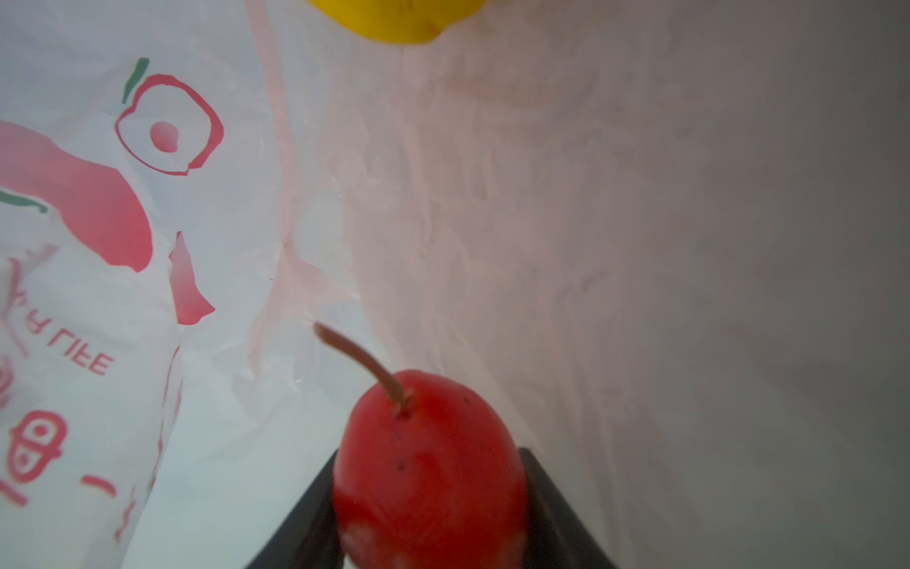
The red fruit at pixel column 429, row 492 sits 3.2 centimeters from the gripper's fingertips.
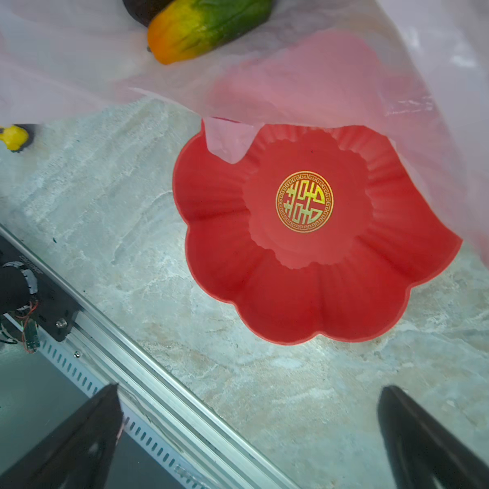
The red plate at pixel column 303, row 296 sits 20.8 centimeters from the gripper's fingertips.
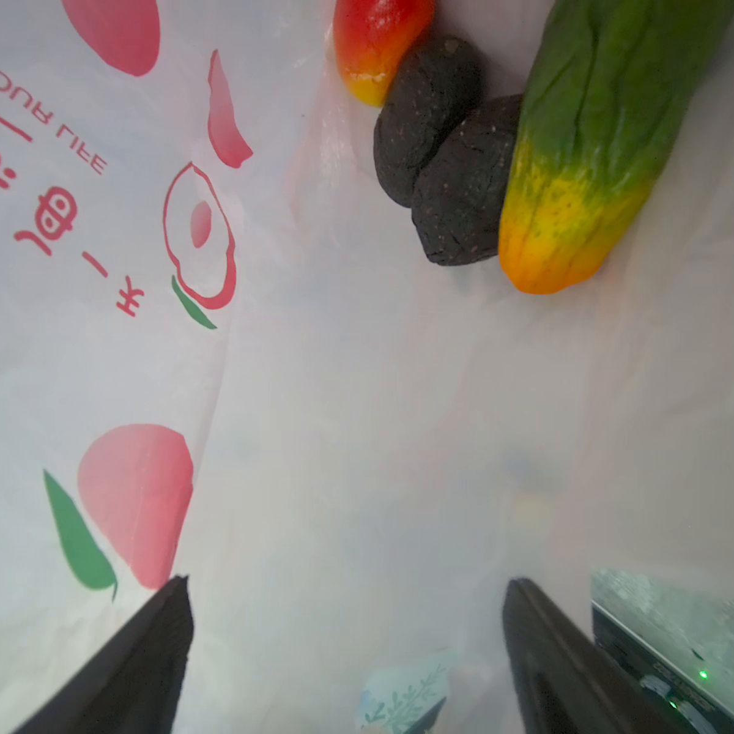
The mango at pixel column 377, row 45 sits 23.3 centimeters from the gripper's fingertips.
